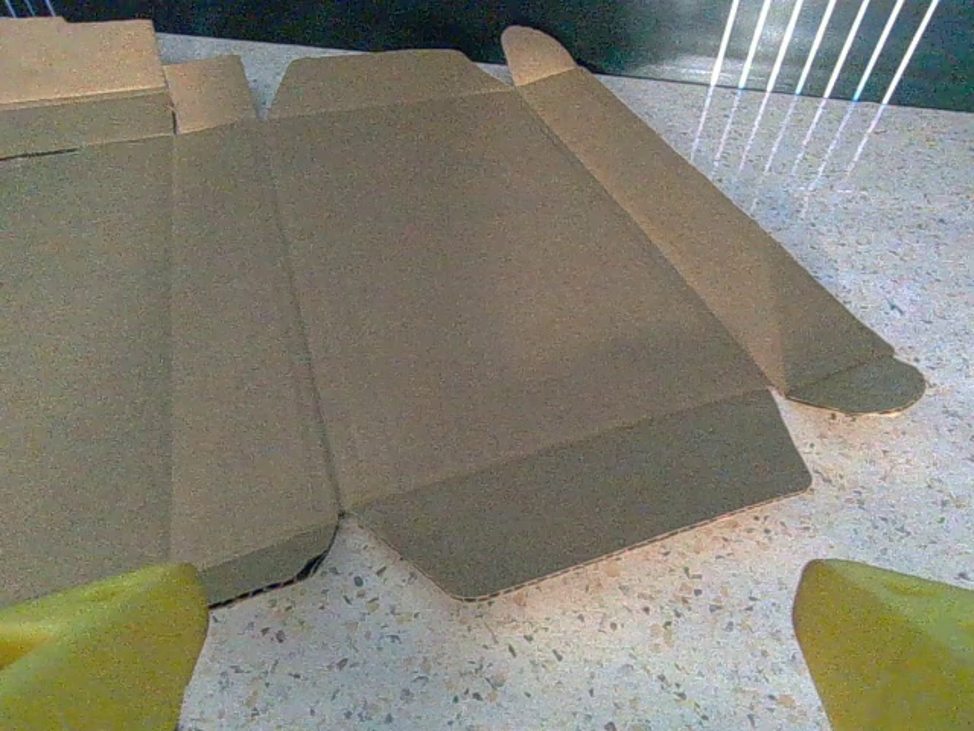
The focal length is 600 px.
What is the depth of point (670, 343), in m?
0.237
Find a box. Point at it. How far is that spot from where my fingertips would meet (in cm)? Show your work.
Where the fingertips would meet: at (498, 593), depth ≈ 9.3 cm
Box: at (577, 495), depth ≈ 19.1 cm
Forward = object depth − fingertip depth = 19.1 − 9.3 = 9.8 cm
Right of the fingertips ≈ 2.7 cm
Down from the fingertips ≈ 0.5 cm
Total distance = √(forward² + right² + down²) = √(9.8² + 2.7² + 0.5²) = 10.2 cm
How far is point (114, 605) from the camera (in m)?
0.075
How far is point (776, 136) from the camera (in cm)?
35.4
